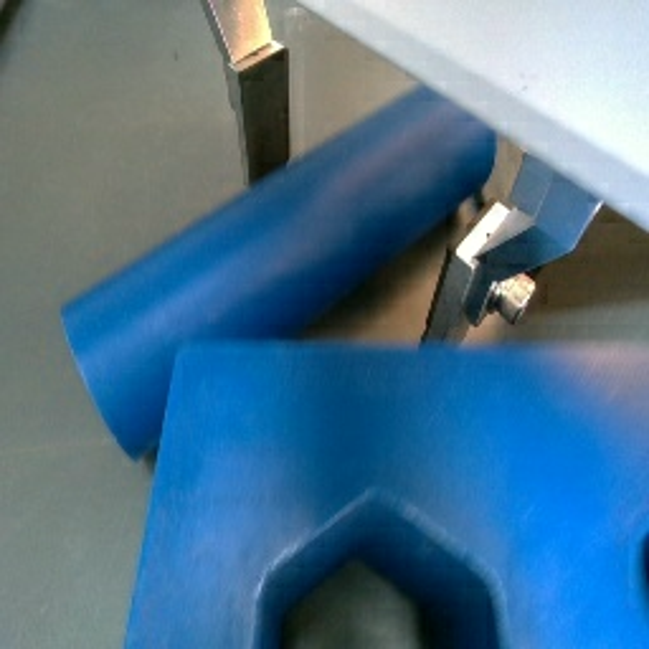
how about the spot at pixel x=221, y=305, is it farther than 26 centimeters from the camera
no

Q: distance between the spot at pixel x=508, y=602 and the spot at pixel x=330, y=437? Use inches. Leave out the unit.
1.5

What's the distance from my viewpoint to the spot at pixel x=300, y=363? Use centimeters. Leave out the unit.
8.5

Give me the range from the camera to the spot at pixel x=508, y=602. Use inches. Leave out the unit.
2.6

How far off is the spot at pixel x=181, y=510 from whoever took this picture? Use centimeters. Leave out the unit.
7.3

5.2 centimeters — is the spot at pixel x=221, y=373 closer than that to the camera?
no

